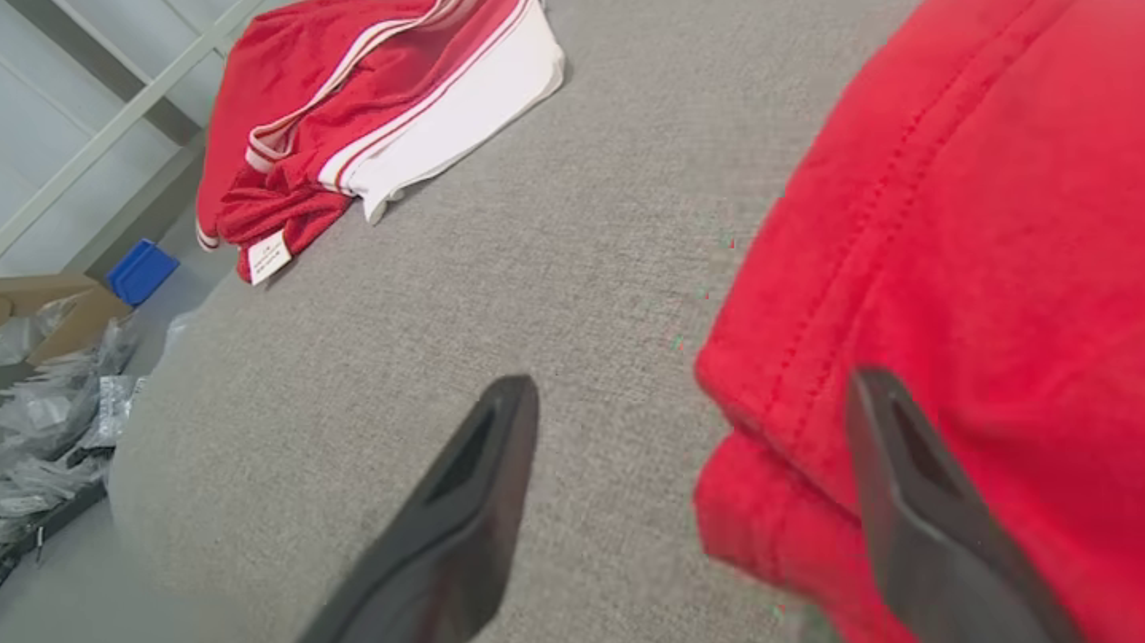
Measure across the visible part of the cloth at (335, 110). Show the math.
True span ≈ 21.1 cm
Edge pixels: (204, 171), (543, 14)
Span in pixels = √((543 - 204)² + (171 - 14)²) = 374 px
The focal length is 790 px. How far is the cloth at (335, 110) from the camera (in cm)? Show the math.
Distance from the camera = focal length × true span / span in pixels = 790 × 21.1 / 374 = 44.6 cm
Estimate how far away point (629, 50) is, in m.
0.361
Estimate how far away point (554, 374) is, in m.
0.240
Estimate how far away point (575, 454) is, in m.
0.217
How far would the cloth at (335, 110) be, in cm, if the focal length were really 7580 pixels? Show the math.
Distance from the camera = focal length × true span / span in pixels = 7580 × 21.1 / 374 = 427.6 cm
